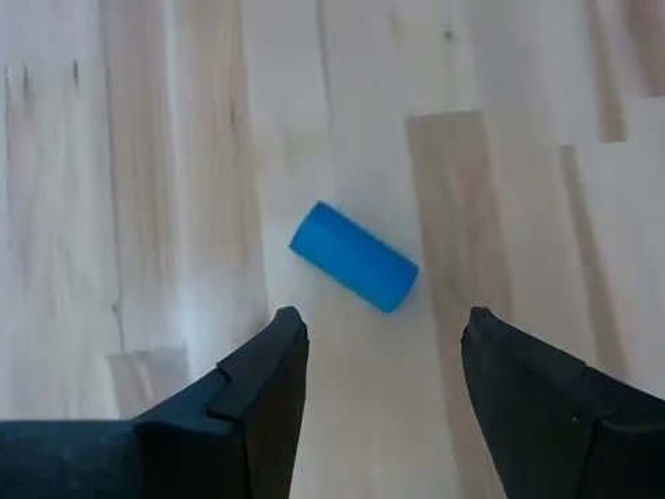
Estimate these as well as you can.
<question>the blue cylinder at (x=372, y=270), width
[millimetres]</question>
<answer>28 mm</answer>
<question>Depth reading at the blue cylinder at (x=372, y=270)? [millimetres]</question>
<answer>218 mm</answer>
<question>The blue cylinder at (x=372, y=270) length? [millimetres]</question>
<answer>61 mm</answer>
